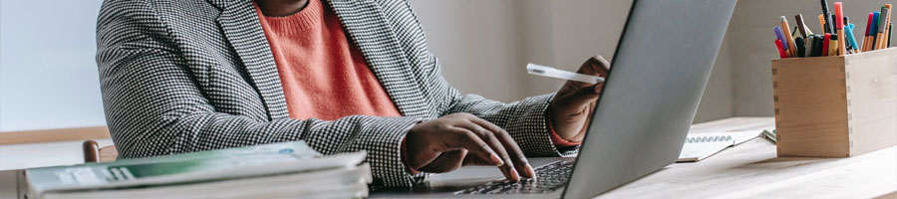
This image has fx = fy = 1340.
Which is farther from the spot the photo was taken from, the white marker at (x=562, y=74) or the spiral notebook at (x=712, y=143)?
spiral notebook
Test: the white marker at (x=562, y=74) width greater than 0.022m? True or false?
false
